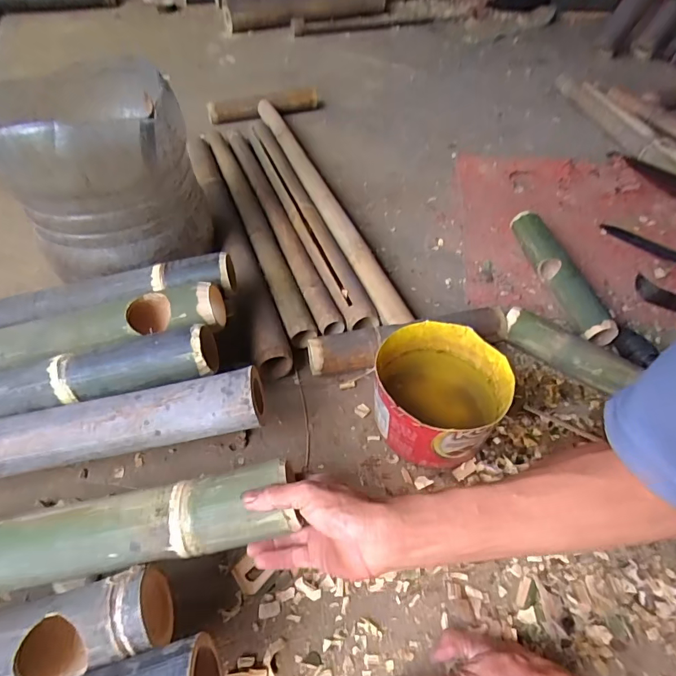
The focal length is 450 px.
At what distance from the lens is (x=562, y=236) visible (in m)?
0.77

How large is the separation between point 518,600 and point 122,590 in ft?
1.20

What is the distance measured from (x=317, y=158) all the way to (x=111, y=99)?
42.7cm

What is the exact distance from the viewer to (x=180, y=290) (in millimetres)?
515

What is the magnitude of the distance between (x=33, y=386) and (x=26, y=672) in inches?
10.16

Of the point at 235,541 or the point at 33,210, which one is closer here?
the point at 235,541

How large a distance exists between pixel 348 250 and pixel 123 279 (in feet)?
1.08

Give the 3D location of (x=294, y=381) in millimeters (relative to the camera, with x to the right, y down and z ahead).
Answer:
(-59, 59, 608)

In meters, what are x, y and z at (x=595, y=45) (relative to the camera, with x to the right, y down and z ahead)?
(0.667, -0.758, 1.177)

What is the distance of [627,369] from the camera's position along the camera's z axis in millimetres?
554

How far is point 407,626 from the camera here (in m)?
0.43

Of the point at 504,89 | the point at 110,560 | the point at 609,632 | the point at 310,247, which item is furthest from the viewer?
the point at 504,89

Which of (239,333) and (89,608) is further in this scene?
(239,333)

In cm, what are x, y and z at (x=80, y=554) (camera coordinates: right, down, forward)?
(-21.7, 18.3, 37.2)

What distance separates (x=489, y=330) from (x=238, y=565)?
0.42 metres

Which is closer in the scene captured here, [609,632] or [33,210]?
[609,632]

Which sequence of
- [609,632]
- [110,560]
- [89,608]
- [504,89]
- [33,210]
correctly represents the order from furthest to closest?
[504,89]
[33,210]
[609,632]
[110,560]
[89,608]

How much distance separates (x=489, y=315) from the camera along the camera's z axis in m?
0.61

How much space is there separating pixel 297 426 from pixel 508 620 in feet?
0.99

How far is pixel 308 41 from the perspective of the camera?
1.40 metres

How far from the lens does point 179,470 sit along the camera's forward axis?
0.53m

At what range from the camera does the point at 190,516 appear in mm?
372

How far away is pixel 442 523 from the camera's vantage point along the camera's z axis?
31.8 cm
